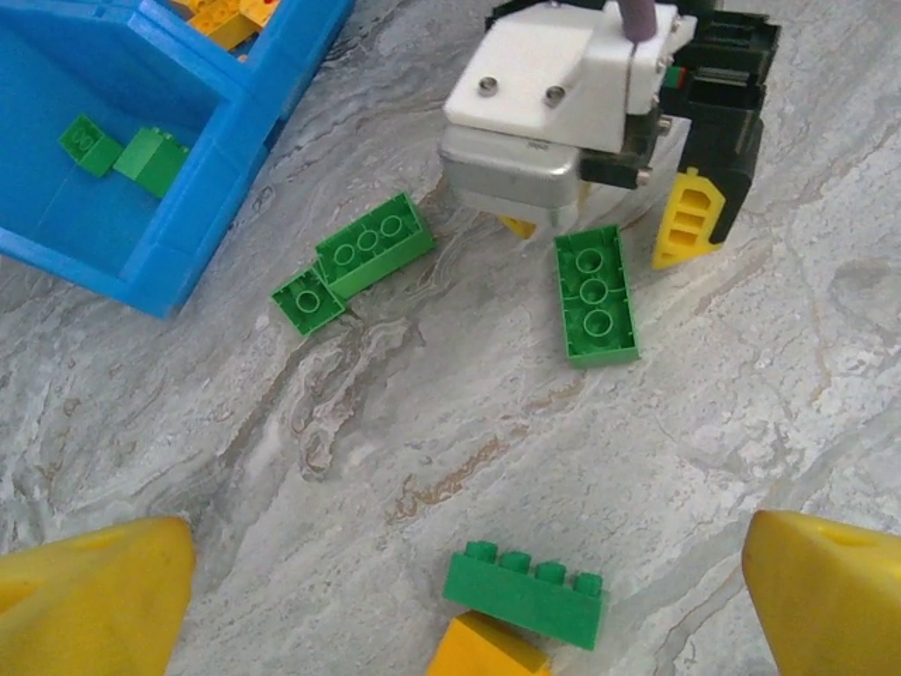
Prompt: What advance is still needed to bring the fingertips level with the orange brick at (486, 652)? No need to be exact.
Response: 7 centimeters.

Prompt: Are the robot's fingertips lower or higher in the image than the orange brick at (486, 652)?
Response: In the image, the robot's fingertips appear higher than the orange brick at (486, 652).

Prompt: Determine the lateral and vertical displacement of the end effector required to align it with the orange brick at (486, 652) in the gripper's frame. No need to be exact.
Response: Right by 1 centimeter and down by 13 centimeters.

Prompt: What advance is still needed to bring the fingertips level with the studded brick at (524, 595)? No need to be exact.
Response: 9 centimeters.

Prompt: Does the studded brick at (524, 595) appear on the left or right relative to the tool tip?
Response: Right.

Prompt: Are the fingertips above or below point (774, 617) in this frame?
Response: The fingertips appear above point (774, 617) in the frame.

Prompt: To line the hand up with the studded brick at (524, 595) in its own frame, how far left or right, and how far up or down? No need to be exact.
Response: Right by 2 centimeters and down by 12 centimeters.

